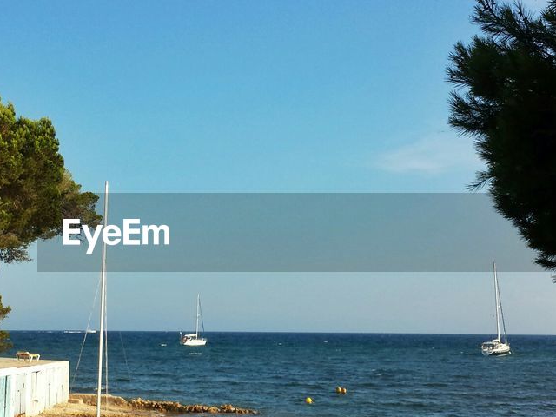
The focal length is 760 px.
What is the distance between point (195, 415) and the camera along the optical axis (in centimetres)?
3558

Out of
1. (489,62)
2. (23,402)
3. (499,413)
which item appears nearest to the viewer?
(489,62)

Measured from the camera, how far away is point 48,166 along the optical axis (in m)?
26.3

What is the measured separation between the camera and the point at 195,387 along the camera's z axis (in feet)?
176

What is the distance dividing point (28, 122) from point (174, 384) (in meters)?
33.2

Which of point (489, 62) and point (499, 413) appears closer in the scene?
point (489, 62)

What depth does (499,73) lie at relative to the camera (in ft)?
17.6

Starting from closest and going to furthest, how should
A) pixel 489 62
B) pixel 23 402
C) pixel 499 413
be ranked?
pixel 489 62 → pixel 23 402 → pixel 499 413

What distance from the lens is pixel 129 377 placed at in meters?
61.3

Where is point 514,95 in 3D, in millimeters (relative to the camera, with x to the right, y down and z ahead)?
(1498, -719, 5025)

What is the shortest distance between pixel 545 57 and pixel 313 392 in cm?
4793

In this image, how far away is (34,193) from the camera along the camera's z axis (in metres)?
25.6

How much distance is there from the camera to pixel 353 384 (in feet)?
193

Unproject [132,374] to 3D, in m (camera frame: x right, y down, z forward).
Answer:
(-12.60, 14.41, 64.15)

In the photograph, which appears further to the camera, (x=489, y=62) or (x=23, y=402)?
(x=23, y=402)

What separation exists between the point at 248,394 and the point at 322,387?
832 cm

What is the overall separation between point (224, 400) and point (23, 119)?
961 inches

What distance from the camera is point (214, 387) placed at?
174ft

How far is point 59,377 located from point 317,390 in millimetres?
24903

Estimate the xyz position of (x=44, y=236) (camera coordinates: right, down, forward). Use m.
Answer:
(-9.05, 1.09, 28.59)

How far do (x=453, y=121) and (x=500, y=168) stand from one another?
1045 mm

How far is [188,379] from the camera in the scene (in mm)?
60823
